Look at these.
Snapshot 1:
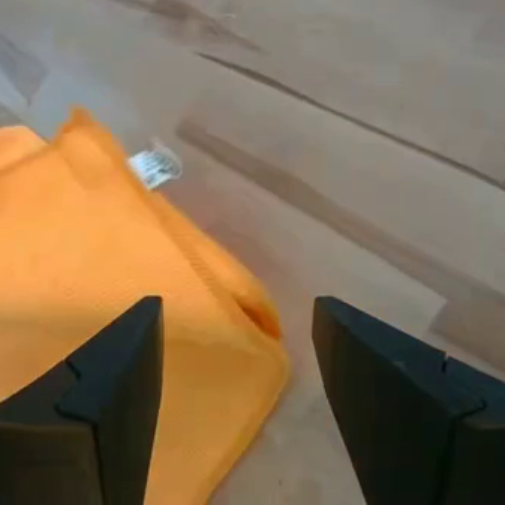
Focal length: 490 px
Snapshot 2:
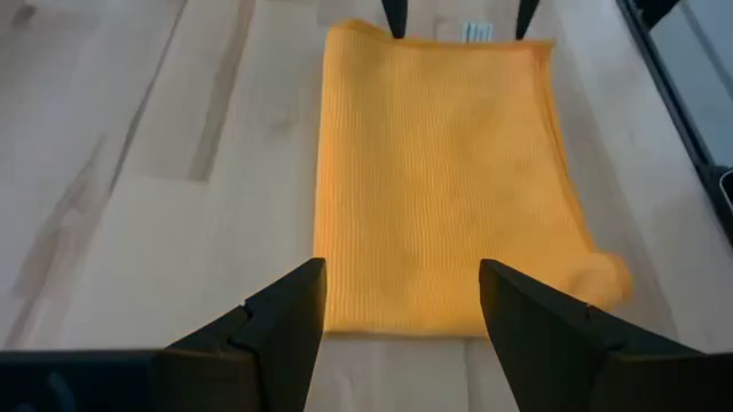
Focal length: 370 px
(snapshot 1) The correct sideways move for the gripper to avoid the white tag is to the right.
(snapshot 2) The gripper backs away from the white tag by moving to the left.
